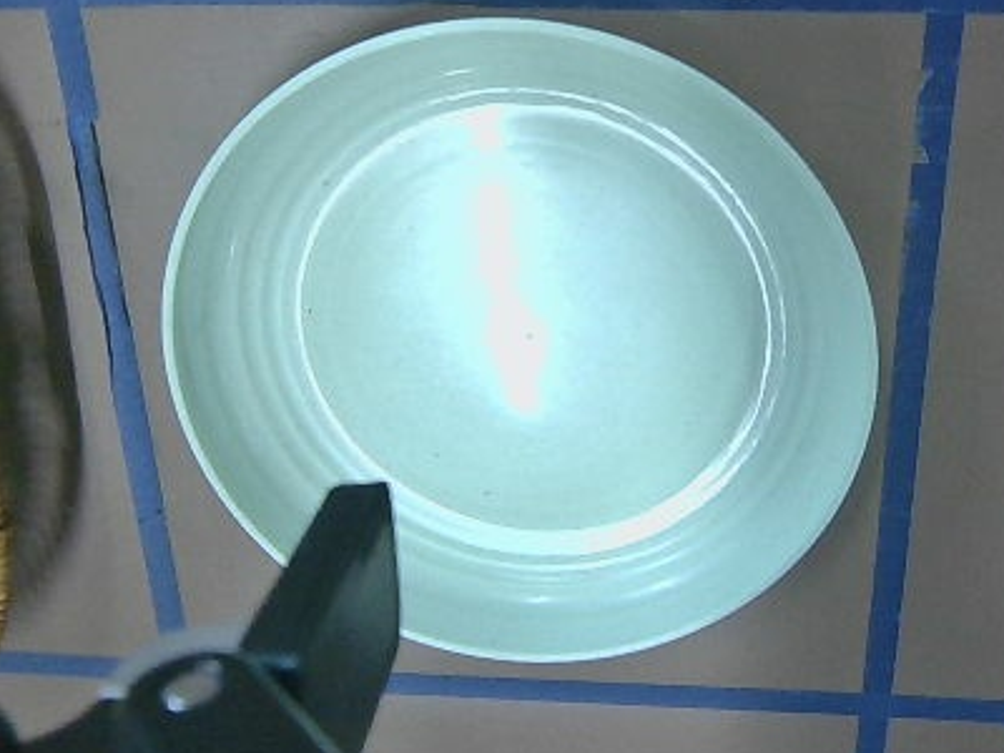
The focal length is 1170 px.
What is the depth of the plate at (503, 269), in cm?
31.8
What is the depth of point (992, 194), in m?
0.32
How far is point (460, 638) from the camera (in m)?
0.36
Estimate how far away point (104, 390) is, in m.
0.36
